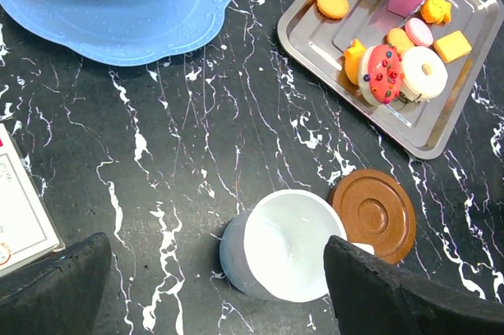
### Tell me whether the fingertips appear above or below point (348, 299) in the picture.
The fingertips appear above point (348, 299) in the picture.

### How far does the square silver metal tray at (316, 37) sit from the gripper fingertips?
Around 38.5 cm, I'd say.

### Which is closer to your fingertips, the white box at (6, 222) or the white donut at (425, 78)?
That would be the white box.

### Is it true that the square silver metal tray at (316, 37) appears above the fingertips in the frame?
Yes.

